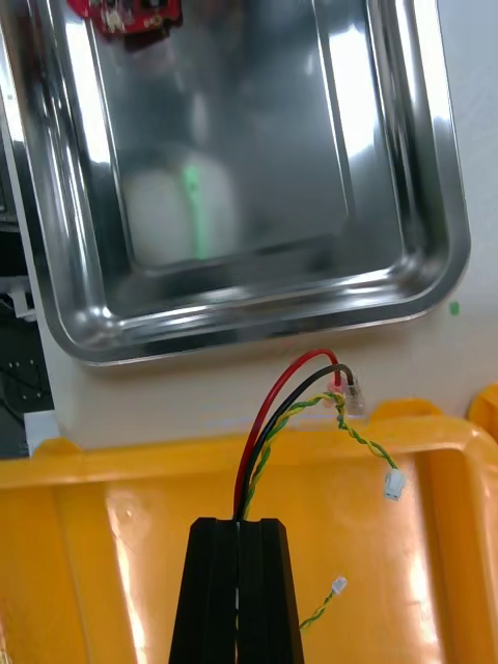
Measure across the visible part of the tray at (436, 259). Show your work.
Real size ≈ 25.2 cm
Edges: (32, 186), (454, 125)
Size in the image = √((454 - 32)² + (186 - 125)²) = 426 px
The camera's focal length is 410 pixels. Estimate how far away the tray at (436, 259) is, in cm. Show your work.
Distance from the camera = focal length · real size / size in the image = 410 · 25.2 / 426 = 24.3 cm
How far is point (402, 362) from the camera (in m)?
0.255
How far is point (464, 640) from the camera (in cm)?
24.9
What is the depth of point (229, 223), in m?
0.269
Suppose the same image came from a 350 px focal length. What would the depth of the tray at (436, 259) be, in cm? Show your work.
Distance from the camera = focal length · real size / size in the image = 350 · 25.2 / 426 = 20.7 cm
